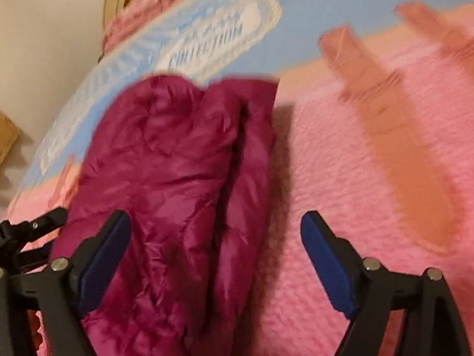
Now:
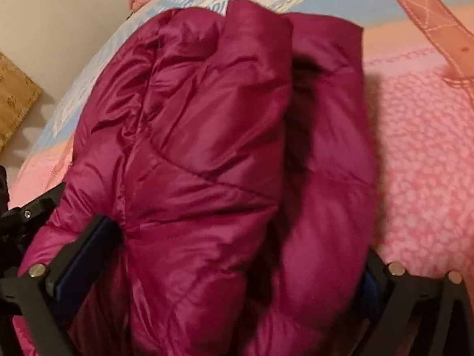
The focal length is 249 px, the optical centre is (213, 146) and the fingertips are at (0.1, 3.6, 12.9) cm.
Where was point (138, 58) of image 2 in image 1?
[138, 108]
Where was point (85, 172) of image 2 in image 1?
[94, 191]
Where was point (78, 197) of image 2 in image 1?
[88, 210]
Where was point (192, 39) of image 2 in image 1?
[174, 98]
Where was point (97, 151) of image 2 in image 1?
[107, 172]
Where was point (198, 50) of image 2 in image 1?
[179, 105]
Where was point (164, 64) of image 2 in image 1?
[157, 113]
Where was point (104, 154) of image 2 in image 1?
[114, 174]
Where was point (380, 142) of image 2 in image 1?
[289, 149]
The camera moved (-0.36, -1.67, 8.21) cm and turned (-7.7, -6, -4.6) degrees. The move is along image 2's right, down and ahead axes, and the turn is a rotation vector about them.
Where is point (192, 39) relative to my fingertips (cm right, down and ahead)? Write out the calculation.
Match in image 1: (174, 98)
Lens distortion: too large to triangulate
Depth by eye ≈ 11.8 cm
Right of the camera ≈ -1.0 cm
Down from the camera ≈ -5.4 cm
From the fingertips = (right, down, depth) - fingertips = (-1.0, -5.4, 11.8) - (0.1, 3.6, 12.9) = (-1.1, -9.0, -1.1) cm
Between the fingers? no
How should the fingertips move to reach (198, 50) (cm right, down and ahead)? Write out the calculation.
Match in image 1: (179, 105)
Lens distortion: too large to triangulate
Depth by eye ≈ 11.7 cm
Right of the camera ≈ -0.7 cm
Down from the camera ≈ -4.7 cm
From the fingertips = (right, down, depth) - fingertips = (-0.7, -4.7, 11.7) - (0.1, 3.6, 12.9) = (-0.8, -8.3, -1.2) cm
Between the fingers? no
